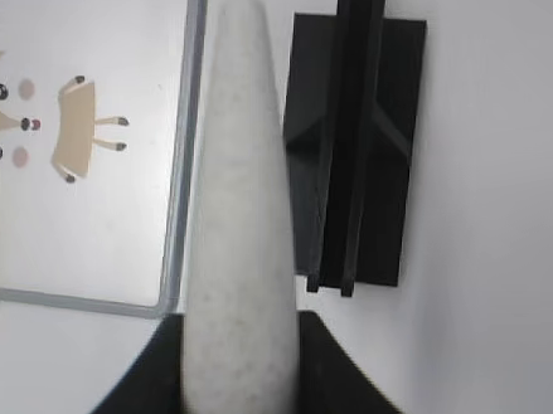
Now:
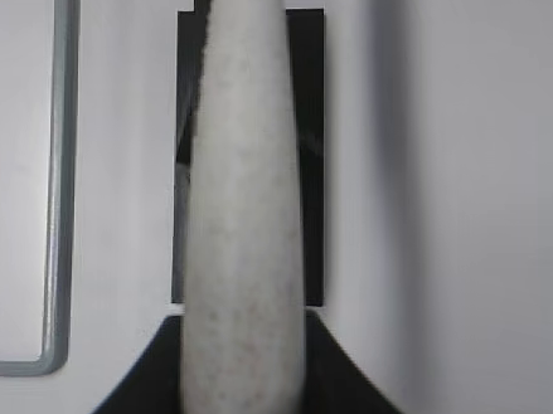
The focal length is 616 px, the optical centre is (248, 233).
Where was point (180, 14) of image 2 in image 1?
[296, 16]
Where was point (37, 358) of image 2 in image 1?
[154, 303]
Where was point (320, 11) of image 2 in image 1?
[422, 23]
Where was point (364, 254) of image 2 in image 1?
[440, 244]
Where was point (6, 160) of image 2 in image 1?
[139, 135]
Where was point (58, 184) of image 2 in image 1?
[181, 159]
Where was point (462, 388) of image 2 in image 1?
[513, 365]
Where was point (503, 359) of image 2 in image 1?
[551, 345]
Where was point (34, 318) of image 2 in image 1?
[153, 270]
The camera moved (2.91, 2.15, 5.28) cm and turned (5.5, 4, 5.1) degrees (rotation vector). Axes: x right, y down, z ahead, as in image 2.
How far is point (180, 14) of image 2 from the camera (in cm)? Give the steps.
In image 1: (296, 16)
Lens distortion: small
With the camera's turn undone = (296, 16) rotated by (-5.5, -4, -5.1) degrees = (236, 79)
Shift in y = 79 - 14 = 65 px
Pixels from centre = 79 - 233 = -154 px
Depth = (focal length * move down - pixels from centre * move ahead) / shift = (616 * 2.15 - (-154) * 5.28) / 65 = (1324.4 - (-813.12)) / 65 = 2137.52 / 65 = 32.9 cm
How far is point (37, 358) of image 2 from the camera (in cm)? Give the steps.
In image 1: (154, 303)
Lens distortion: small
With the camera's turn undone = (154, 303) rotated by (-5.5, -4, -5.1) degrees = (117, 375)
Shift in x = 117 - 37 = 80 px
Pixels from centre = 117 - 248 = -131 px
Depth = (focal length * move right - pixels from centre * move ahead) / shift = (616 * 2.91 - (-131) * 5.28) / 80 = (1792.56 - (-691.68)) / 80 = 2484.24 / 80 = 31.1 cm
